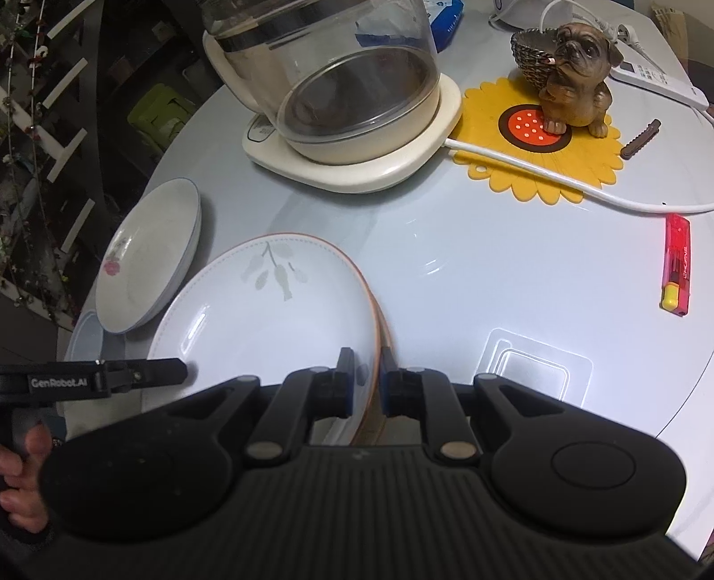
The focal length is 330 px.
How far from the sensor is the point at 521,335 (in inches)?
7.53

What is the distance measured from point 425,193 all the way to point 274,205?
0.481 feet

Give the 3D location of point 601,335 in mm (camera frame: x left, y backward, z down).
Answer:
(-156, -171, 40)

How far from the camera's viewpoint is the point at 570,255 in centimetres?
20.0

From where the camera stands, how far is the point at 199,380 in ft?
0.646

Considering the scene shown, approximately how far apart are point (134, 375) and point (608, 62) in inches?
15.53

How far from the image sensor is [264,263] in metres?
0.211

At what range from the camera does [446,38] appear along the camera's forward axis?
13.51 inches

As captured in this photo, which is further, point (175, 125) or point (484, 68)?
point (175, 125)

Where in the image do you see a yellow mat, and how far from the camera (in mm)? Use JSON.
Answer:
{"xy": [536, 147], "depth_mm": 244}

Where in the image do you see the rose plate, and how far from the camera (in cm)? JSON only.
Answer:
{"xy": [147, 263], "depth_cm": 35.8}

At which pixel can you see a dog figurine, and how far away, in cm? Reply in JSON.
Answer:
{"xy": [576, 76], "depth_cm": 18.0}

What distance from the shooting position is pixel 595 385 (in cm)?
16.0

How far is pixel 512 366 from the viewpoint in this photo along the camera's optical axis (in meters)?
0.185

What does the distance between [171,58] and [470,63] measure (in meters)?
2.402

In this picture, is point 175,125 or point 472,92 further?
point 175,125

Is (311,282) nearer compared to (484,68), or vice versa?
(311,282)

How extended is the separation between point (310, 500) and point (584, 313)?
0.208 metres

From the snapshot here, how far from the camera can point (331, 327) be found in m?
0.186

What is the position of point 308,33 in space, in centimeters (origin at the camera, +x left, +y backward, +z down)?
(3.1, -15.4, -14.0)

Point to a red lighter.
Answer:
(678,263)
